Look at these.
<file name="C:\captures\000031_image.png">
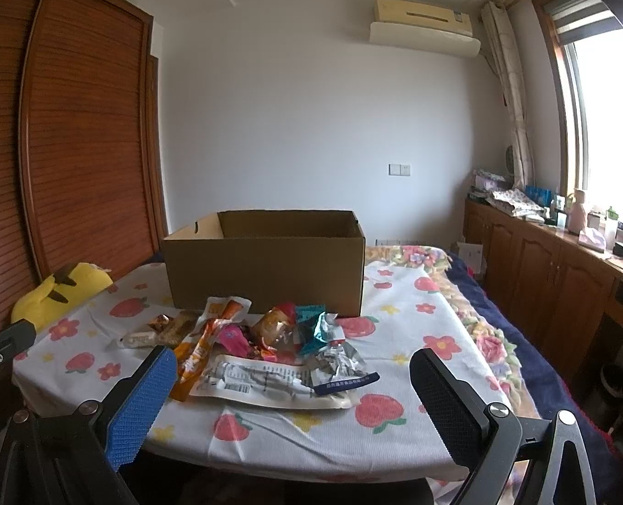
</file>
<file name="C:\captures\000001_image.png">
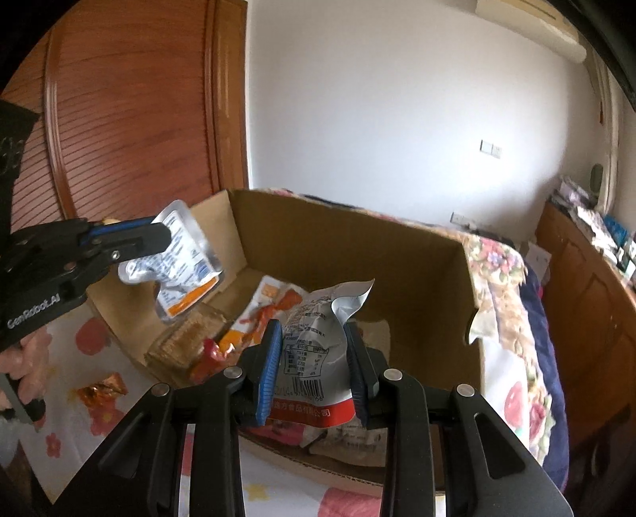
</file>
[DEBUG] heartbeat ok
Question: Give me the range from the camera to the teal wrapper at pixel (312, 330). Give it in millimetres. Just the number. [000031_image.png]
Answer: 330

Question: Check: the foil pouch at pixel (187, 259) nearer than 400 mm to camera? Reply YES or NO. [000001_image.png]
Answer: YES

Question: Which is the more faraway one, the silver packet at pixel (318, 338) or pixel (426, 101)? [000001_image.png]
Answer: pixel (426, 101)

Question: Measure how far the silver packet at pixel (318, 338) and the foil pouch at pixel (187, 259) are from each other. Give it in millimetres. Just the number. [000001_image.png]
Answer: 117

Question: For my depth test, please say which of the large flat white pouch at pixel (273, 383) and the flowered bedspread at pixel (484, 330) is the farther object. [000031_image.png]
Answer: flowered bedspread

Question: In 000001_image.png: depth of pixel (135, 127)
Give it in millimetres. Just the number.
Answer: 580

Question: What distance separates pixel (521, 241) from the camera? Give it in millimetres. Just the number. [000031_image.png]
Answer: 1324

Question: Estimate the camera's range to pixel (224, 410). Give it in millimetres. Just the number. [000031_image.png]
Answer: 235

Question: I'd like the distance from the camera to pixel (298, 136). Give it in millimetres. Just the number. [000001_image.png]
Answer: 1772

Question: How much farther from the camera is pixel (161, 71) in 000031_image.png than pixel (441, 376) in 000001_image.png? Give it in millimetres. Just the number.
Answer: 1694

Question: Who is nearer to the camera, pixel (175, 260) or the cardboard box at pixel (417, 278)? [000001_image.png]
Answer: pixel (175, 260)

